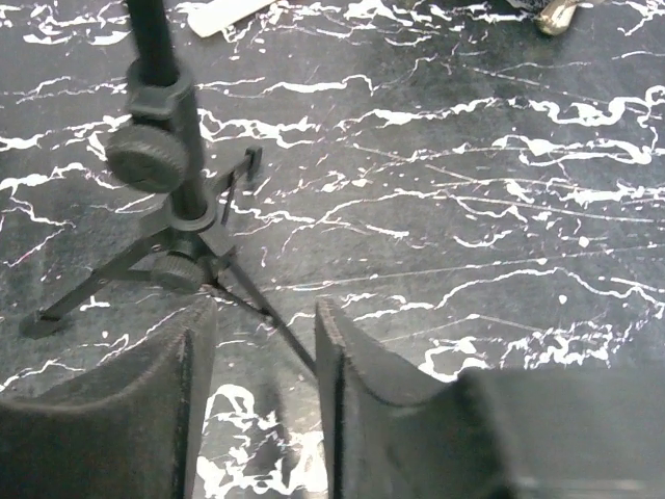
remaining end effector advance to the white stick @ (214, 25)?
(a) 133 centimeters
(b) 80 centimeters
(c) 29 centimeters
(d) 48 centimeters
c
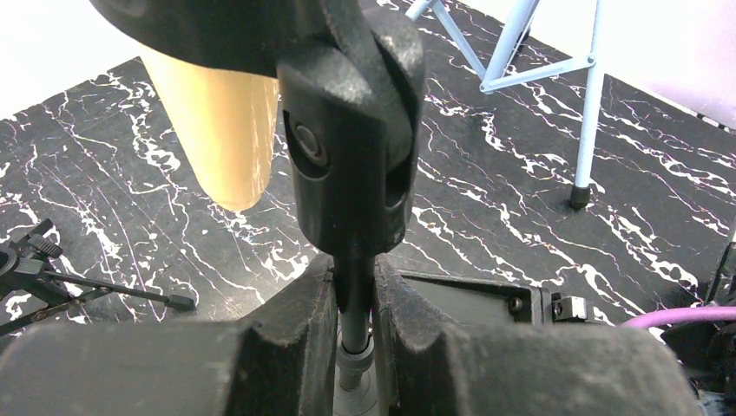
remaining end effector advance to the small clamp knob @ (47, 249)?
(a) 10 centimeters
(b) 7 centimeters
b
